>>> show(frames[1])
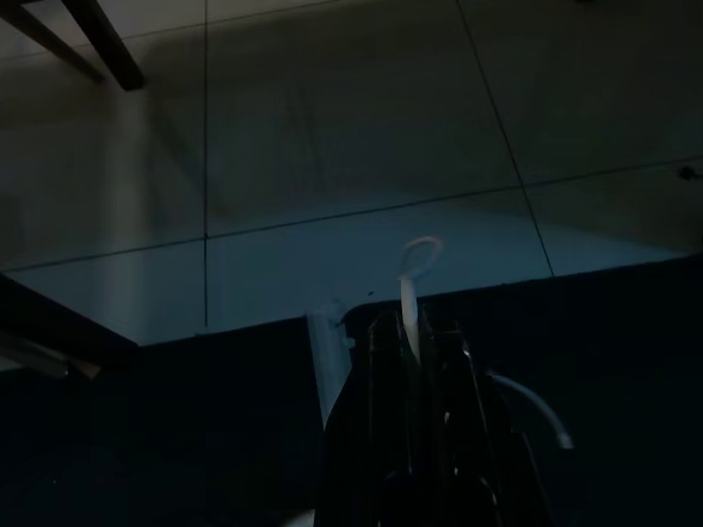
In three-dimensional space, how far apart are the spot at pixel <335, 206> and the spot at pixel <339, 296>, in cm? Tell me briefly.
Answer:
Roughly 17.7 cm.
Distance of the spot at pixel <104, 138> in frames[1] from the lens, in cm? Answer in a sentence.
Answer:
It's roughly 100.3 cm from the lens.
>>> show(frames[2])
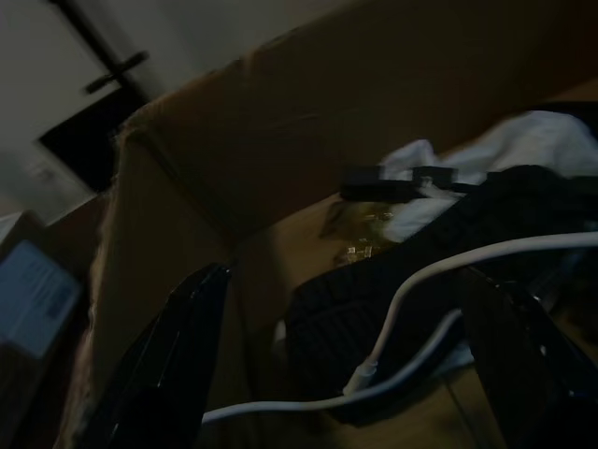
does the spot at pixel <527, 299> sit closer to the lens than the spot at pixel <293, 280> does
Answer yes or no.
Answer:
Yes.
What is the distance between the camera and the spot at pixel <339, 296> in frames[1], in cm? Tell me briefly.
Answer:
Maybe 81.8 cm.
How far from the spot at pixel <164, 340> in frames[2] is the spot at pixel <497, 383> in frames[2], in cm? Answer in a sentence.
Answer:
They're about 7.3 cm apart.
